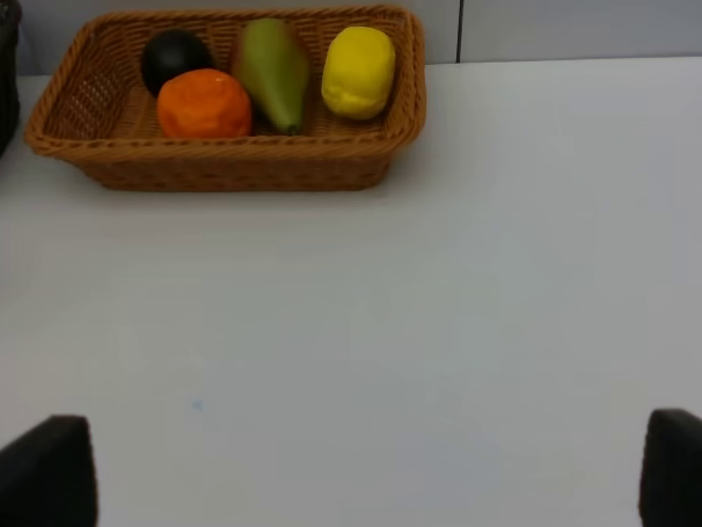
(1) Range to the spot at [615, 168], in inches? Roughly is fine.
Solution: 22 in
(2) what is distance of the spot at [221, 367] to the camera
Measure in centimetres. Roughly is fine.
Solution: 45 cm
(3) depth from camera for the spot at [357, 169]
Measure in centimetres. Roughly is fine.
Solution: 52 cm
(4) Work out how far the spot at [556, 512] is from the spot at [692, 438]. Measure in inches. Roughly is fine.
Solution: 12 in
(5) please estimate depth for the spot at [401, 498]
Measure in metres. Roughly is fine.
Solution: 0.38 m
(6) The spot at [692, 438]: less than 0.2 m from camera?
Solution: yes
